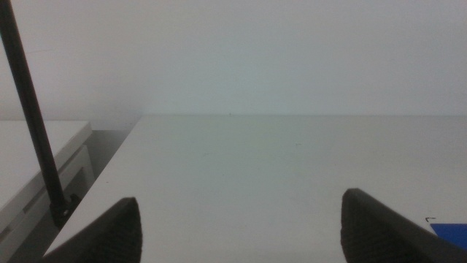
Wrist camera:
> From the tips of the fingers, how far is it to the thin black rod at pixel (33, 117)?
39.7cm.
